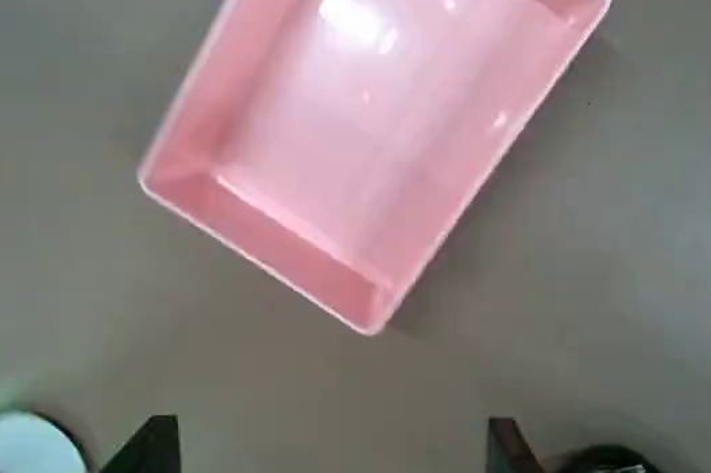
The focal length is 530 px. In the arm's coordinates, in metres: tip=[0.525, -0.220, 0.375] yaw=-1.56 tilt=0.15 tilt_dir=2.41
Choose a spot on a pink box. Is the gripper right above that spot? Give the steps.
Pink box: pixel (368, 113)
Going straight down, the gripper lands at: (399, 218)
Gap right in the picture ≈ -0.030 m
Gap up in the picture ≈ 0.101 m
Picture right, in the arm's axes = (cos(yaw), sin(yaw)) = (cos(-1.56), sin(-1.56)) = (0.011, -1.000)
Picture up, in the arm's axes = (-sin(yaw), cos(yaw)) = (1.000, 0.011)
Move = gap right * picture right + gap up * picture up = -0.030 * (0.011, -1.000) + 0.101 * (1.000, 0.011) = (0.101, 0.031) m
Goal = tip + move = (0.525, -0.220) + (0.101, 0.031) = (0.626, -0.189) m
Distance to move = sqrt(0.101^2 + 0.031^2) = 0.106 m
Lined up (within 0.02 m)? 0.106 >= 0.02, so no
